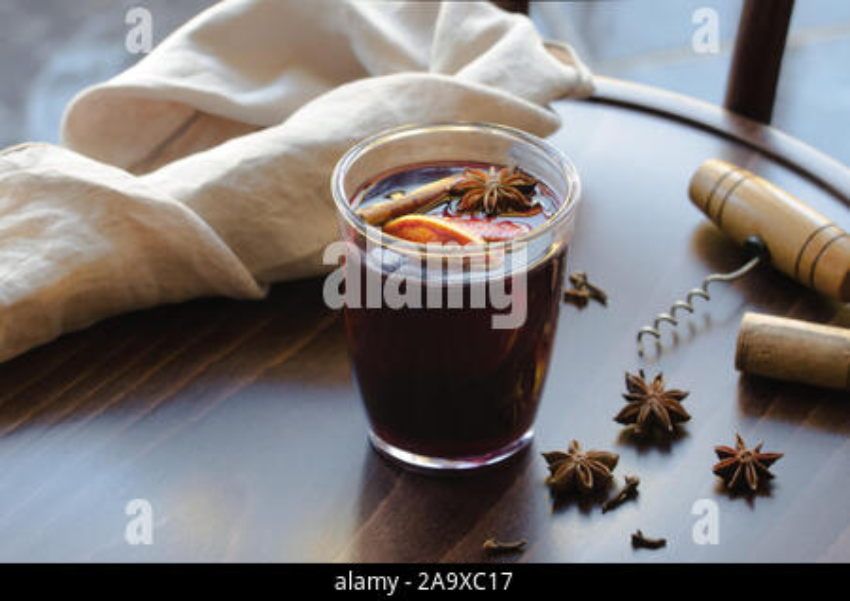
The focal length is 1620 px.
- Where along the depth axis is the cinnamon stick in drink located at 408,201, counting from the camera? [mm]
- ~503 millimeters
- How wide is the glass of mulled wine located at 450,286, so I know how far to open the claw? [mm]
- ~71 millimeters
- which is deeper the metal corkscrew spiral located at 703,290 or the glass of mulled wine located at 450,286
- the metal corkscrew spiral
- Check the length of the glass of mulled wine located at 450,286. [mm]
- ~104 millimeters
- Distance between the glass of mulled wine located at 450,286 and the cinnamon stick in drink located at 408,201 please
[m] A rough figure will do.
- ~0.05 meters
